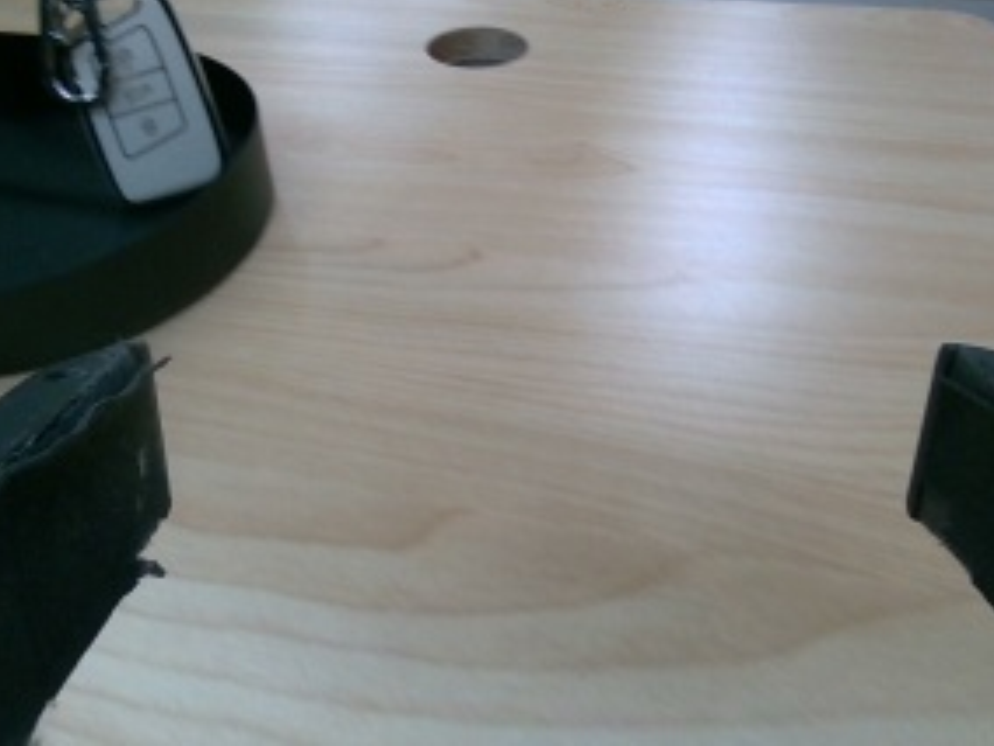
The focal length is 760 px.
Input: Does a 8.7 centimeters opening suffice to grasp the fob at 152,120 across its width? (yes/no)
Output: yes
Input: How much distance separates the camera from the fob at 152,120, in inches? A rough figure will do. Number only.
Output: 10
